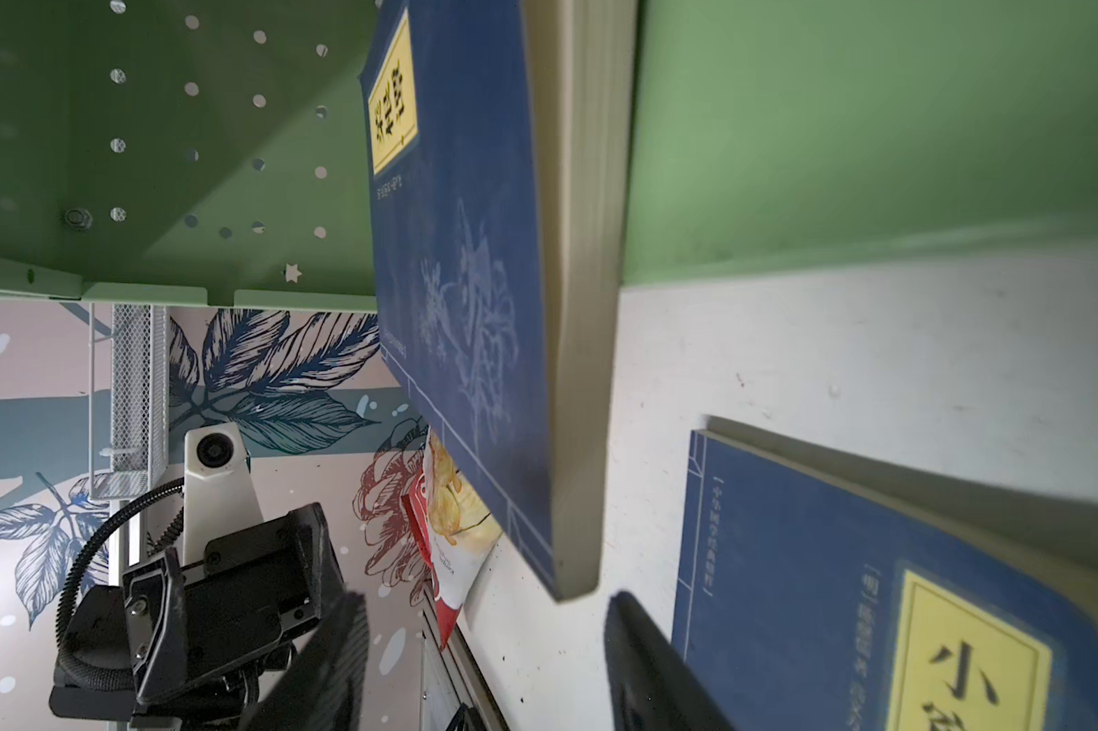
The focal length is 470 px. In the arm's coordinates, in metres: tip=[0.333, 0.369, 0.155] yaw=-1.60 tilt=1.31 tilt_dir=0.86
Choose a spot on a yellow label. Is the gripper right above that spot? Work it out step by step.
Yellow label: pixel (969, 665)
Going straight down, the gripper lands at: (889, 559)
Gap right in the image ≈ 0.015 m
Gap up in the image ≈ -0.021 m
Image right, in the arm's axes = (cos(yaw), sin(yaw)) = (cos(-1.60), sin(-1.60)) = (-0.029, -1.000)
Image up, in the arm's axes = (-sin(yaw), cos(yaw)) = (1.000, -0.029)
Move = gap right × image right + gap up × image up = 0.015 × (-0.029, -1.000) + (-0.021) × (1.000, -0.029) = (-0.021, -0.014) m
New position = tip + move = (0.333, 0.369) + (-0.021, -0.014) = (0.312, 0.355) m
Distance to move = √((-0.021)² + (-0.014)²) = 0.025 m
Lined up (within 0.02 m)? 0.025 ≥ 0.02, so no
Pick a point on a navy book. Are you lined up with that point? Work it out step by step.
Navy book: pixel (872, 644)
Going straight down, the gripper lands at: (889, 559)
Gap right in the image ≈ -0.010 m
Gap up in the image ≈ -0.025 m
Image right, in the arm's axes = (cos(yaw), sin(yaw)) = (cos(-1.60), sin(-1.60)) = (-0.029, -1.000)
Image up, in the arm's axes = (-sin(yaw), cos(yaw)) = (1.000, -0.029)
Move = gap right × image right + gap up × image up = -0.010 × (-0.029, -1.000) + (-0.025) × (1.000, -0.029) = (-0.025, 0.011) m
New position = tip + move = (0.333, 0.369) + (-0.025, 0.011) = (0.308, 0.380) m
Distance to move = √((-0.025)² + 0.011²) = 0.027 m
Lined up (within 0.02 m)? 0.027 ≥ 0.02, so no
